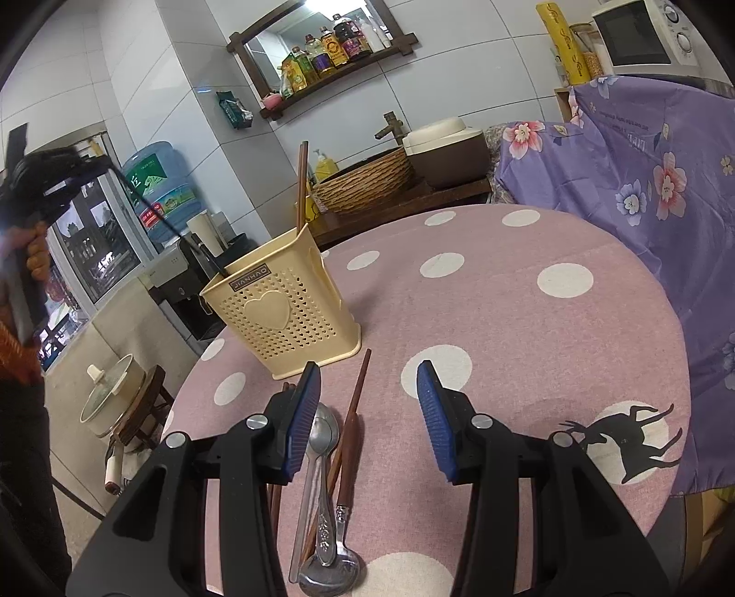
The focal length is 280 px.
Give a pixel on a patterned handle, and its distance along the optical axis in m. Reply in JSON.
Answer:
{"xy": [324, 459], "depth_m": 0.226}

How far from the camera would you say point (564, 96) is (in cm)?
72.6

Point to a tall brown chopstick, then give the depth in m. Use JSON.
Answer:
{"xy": [301, 183], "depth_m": 0.309}

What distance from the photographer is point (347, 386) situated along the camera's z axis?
11.84 inches

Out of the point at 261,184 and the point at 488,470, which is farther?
the point at 261,184

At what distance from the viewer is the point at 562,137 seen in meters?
0.554

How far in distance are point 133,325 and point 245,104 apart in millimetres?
1094

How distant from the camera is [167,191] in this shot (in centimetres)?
80.8

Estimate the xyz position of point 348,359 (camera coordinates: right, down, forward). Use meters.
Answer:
(-0.024, 0.076, 0.340)

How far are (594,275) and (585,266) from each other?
0.021 m

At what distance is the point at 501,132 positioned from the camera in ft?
2.376

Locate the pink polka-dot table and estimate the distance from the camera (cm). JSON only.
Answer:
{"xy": [528, 330], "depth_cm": 24.7}

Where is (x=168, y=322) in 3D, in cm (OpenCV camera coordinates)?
(-87.9, 11.3, 101.6)

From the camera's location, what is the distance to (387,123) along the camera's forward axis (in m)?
1.065

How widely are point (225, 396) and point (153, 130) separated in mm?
1258

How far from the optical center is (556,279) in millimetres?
281

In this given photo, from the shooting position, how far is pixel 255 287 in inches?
11.30

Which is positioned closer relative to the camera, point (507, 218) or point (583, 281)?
point (583, 281)

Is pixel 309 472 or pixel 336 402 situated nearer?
pixel 309 472

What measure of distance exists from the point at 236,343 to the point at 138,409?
32.4 centimetres
